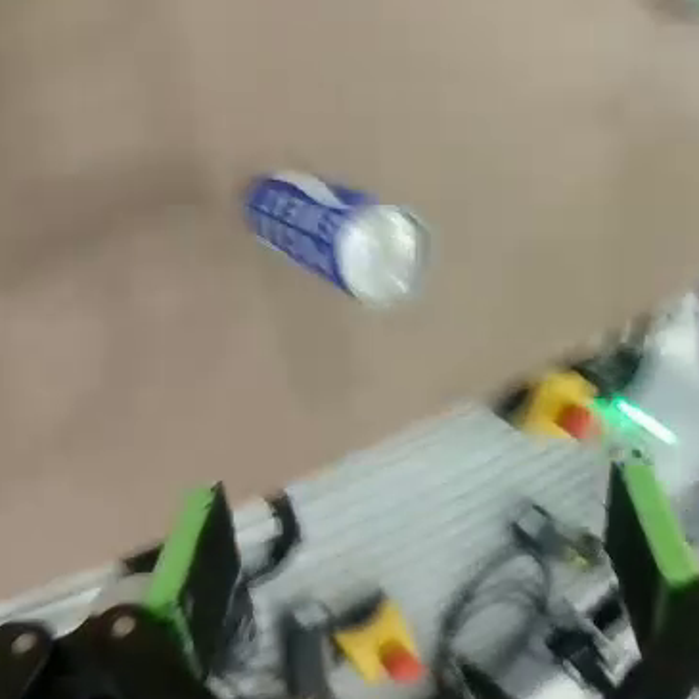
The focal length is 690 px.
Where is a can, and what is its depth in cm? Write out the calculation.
Position in the image: (364, 244)
Edge pixels: (318, 274), (352, 191)
Apparent size = √((352 - 318)² + (274 - 191)²) = 90 px
True size ≈ 4.7 cm
Distance = focal length · true size / apparent size = 690 · 4.7 / 90 = 36.0 cm
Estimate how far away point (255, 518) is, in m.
0.674
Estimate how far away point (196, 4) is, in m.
0.381
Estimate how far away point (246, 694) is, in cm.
70.0
